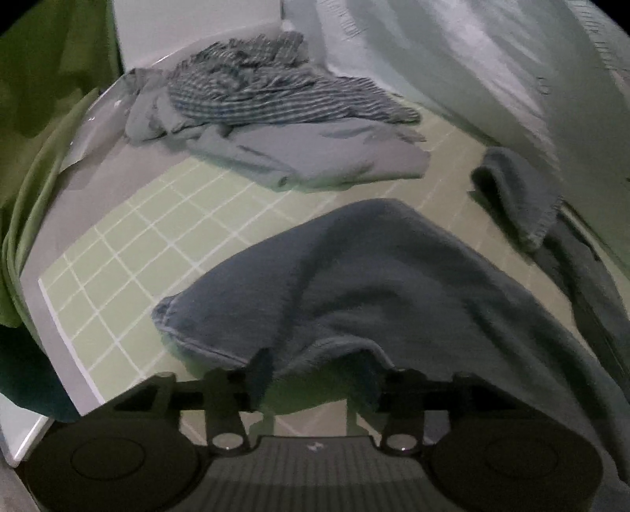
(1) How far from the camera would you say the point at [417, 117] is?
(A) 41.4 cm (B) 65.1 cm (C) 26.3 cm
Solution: (A)
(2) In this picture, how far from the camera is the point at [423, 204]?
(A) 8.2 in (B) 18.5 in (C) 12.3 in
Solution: (C)
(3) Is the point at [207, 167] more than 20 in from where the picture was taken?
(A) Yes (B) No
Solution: (B)
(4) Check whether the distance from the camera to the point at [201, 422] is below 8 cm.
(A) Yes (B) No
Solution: (B)
